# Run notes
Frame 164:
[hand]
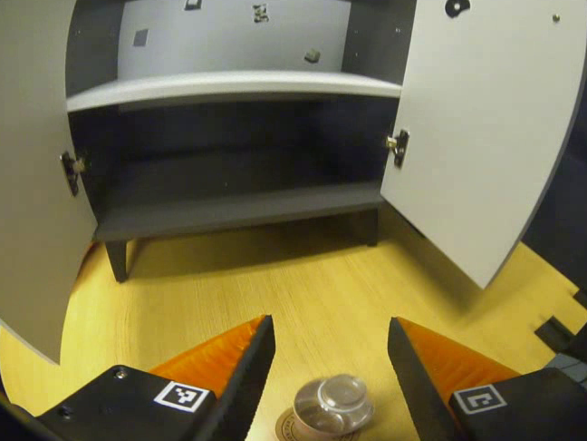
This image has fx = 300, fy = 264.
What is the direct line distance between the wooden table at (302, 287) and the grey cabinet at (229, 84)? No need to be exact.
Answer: 31 cm
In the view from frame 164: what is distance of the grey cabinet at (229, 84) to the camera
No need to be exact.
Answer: 28 cm
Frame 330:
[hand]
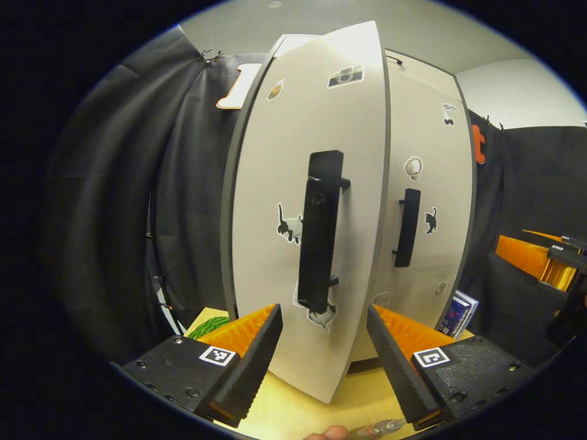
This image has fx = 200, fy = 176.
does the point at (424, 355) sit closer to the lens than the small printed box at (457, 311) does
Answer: Yes
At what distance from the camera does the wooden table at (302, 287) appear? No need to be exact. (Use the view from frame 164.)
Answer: 39 cm
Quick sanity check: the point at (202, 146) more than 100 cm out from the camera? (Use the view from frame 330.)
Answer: No
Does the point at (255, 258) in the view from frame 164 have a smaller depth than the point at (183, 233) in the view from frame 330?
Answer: Yes
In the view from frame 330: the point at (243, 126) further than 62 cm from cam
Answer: No
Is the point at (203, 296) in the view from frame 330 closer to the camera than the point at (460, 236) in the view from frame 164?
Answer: No
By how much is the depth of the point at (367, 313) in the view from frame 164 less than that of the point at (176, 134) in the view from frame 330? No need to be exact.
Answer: 22 cm
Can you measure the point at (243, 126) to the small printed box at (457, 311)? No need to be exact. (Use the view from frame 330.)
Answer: 67 cm
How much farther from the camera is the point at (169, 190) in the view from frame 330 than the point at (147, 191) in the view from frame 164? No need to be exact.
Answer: 20 cm
